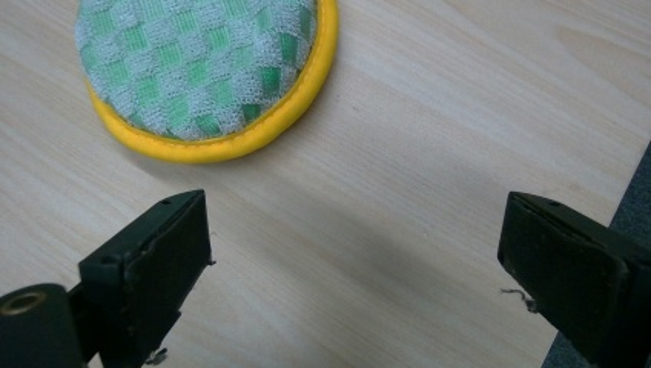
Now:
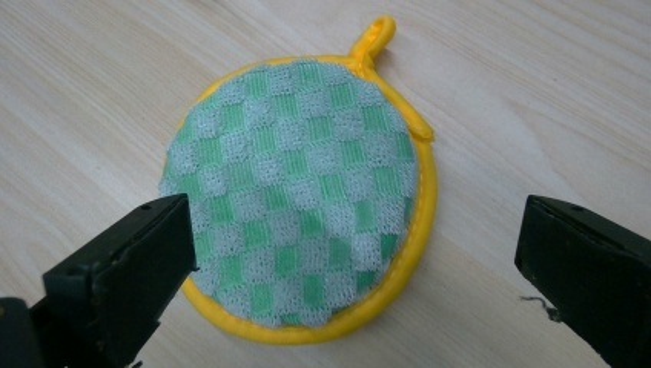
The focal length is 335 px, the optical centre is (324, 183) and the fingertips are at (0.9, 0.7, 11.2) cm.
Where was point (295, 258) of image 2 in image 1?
[206, 69]
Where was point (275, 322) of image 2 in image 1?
[193, 128]
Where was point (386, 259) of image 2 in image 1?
[288, 60]
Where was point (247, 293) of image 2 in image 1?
[165, 106]
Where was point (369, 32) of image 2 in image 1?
out of view
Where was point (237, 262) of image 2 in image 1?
[153, 82]
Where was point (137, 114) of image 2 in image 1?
out of view
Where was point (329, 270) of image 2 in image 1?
[236, 72]
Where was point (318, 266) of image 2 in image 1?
[226, 71]
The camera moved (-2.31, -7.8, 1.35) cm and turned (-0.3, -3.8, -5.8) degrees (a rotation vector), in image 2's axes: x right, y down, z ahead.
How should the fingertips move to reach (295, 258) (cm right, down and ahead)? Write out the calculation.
Match in image 1: (206, 69)
Lens distortion: small
Without the rotation = (206, 69) rotated by (0.3, 3.8, 5.8) degrees = (242, 59)
Disparity in y = 59 - 258 = -199 px
Pixels from centre = 59 - 183 = -124 px
Depth = (focal length × move down - pixels from centre × move ahead) / disparity = (335 × (-7.8) - (-124) × 1.35) / (-199) = (-2613 - (-167.4)) / (-199) = -2445.6 / (-199) = 12.3 cm
Right of the camera = (x - centre x) × depth / focal length = (295 - 324) × 12.3 / 335 = -1.1 cm
Down from the camera = (y - centre y) × depth / focal length = (258 - 183) × 12.3 / 335 = 2.8 cm
From the fingertips = (right, down, depth) - fingertips = (-1.1, 2.8, 12.3) - (0.9, 0.7, 11.2) = (-2.0, 2.1, 1.1) cm
Between the fingers? no
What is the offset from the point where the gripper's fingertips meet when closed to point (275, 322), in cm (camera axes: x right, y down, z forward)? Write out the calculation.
Match in image 1: (193, 128)
Lens distortion: small
Without the rotation = (193, 128) rotated by (0.3, 3.8, 5.8) degrees = (224, 116)
Disparity in y = 116 - 322 = -206 px
Pixels from centre = 116 - 183 = -67 px
Depth = (focal length × move down - pixels from centre × move ahead) / disparity = (335 × (-7.8) - (-67) × 1.35) / (-206) = (-2613 - (-90.45)) / (-206) = -2522.55 / (-206) = 12.2 cm
Right of the camera = (x - centre x) × depth / focal length = (275 - 324) × 12.2 / 335 = -1.8 cm
Down from the camera = (y - centre y) × depth / focal length = (322 - 183) × 12.2 / 335 = 5.1 cm
From the fingertips = (right, down, depth) - fingertips = (-1.8, 5.1, 12.2) - (0.9, 0.7, 11.2) = (-2.7, 4.4, 1.0) cm
Between the fingers? no
